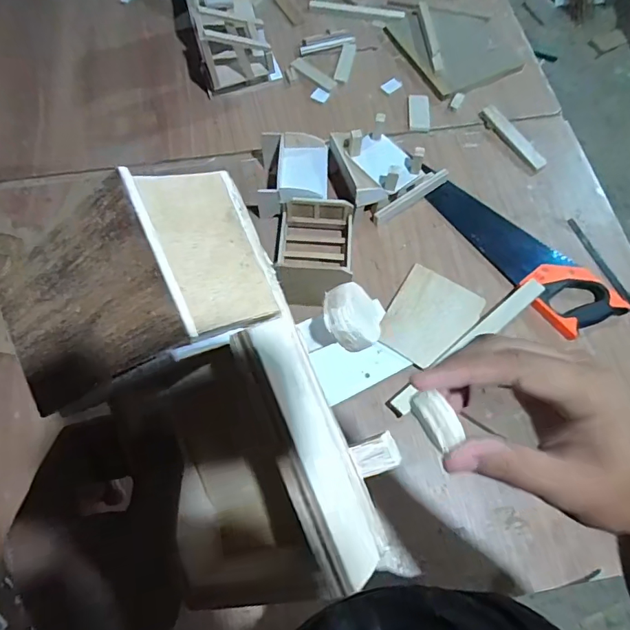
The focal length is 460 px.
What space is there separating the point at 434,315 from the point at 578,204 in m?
0.36

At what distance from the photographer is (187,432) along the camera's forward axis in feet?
0.83

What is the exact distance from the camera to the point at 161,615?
0.21m

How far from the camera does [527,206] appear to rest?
2.777 feet

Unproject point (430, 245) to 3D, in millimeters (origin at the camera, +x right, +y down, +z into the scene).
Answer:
(203, -122, 810)

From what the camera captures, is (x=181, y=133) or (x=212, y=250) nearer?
(x=212, y=250)

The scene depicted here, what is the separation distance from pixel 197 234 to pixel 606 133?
2188 millimetres

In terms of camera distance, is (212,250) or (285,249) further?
(285,249)

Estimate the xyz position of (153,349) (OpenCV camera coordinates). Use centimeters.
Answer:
(-6.0, 1.3, 17.0)

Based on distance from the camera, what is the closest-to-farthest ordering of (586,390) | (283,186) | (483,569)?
1. (586,390)
2. (483,569)
3. (283,186)

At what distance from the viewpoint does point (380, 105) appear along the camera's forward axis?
3.051 feet

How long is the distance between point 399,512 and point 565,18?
7.583ft

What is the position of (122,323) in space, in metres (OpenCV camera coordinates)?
(-0.073, 0.003, 0.175)

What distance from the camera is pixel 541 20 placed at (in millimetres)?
2014

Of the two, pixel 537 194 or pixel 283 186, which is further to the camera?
pixel 537 194

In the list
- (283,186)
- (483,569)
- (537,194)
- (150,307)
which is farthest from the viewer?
(537,194)

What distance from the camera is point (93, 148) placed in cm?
86.3

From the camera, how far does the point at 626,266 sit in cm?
78.2

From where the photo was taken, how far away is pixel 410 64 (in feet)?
3.14

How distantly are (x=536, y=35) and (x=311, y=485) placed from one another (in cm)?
244.2

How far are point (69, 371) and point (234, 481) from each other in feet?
0.34

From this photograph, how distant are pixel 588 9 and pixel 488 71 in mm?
1620

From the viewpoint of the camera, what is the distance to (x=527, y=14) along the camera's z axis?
6.604ft
